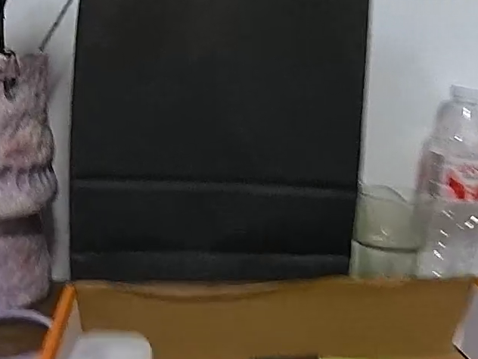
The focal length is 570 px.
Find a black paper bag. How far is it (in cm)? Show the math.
Pixel: (217, 92)
Edge pixels: (72, 114), (360, 127)
Size in the image = √((360 − 72)² + (127 − 114)²) = 288 px
Actual size ≈ 24.3 cm
Distance = focal length × actual size / size in the image = 570 × 24.3 / 288 = 48.1 cm
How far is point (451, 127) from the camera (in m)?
0.567
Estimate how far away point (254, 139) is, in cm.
47.0
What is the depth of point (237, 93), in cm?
45.9
